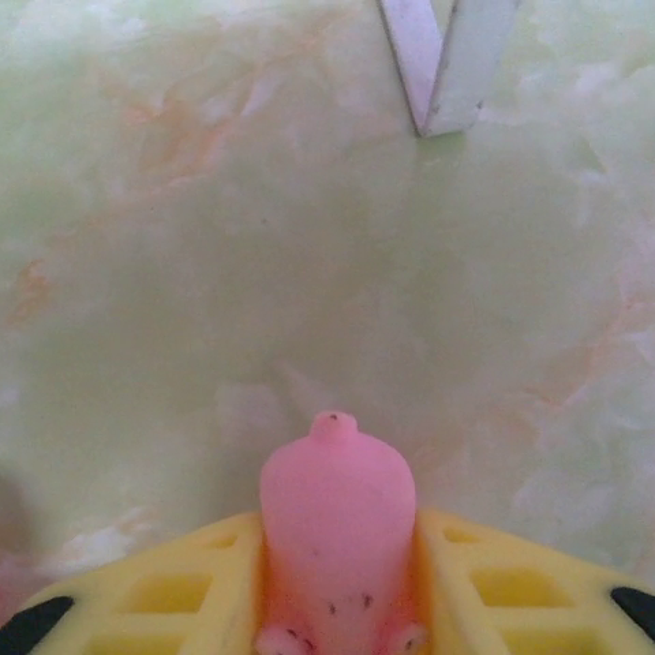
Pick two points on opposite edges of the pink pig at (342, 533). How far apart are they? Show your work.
Actual size ≈ 2.2 cm
Edge pixels: (265, 533), (412, 533)
Size in pixels = 412 − 265 = 147 px
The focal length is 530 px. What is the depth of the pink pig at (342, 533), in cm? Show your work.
Depth = focal length × actual size / size in pixels = 530 × 2.2 / 147 = 7.9 cm
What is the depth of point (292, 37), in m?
0.134
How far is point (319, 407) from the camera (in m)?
0.109
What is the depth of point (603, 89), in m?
0.128
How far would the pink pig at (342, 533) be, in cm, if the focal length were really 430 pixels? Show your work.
Depth = focal length × actual size / size in pixels = 430 × 2.2 / 147 = 6.4 cm
